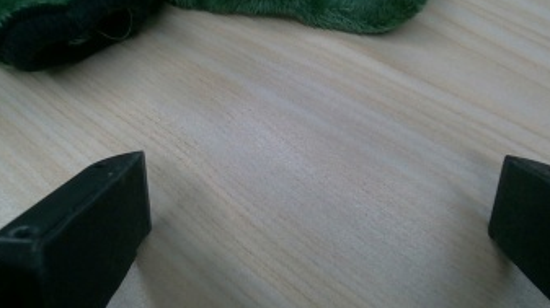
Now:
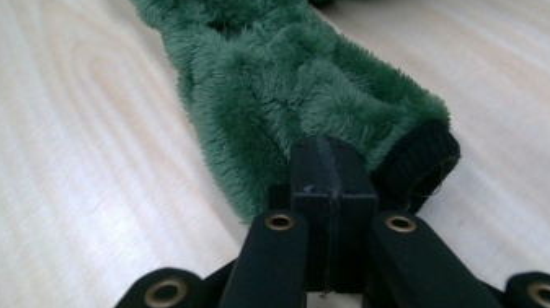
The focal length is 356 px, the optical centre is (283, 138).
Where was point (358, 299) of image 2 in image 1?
out of view
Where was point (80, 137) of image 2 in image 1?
out of view
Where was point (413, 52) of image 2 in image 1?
[188, 136]
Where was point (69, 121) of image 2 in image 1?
out of view
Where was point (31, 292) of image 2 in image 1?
out of view
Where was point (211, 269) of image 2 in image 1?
out of view
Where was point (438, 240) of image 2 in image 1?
on the gripper
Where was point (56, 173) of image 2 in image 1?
out of view
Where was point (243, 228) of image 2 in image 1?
out of view
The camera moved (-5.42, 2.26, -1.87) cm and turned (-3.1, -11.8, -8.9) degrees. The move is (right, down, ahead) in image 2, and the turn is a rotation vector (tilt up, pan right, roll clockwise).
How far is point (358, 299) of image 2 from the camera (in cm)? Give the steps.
Same point in image 1: out of view, so can't triangulate
Depth by eye ≈ 8.1 cm
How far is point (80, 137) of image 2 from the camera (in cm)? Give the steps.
Same point in image 1: out of view, so can't triangulate
Depth by eye ≈ 13.3 cm
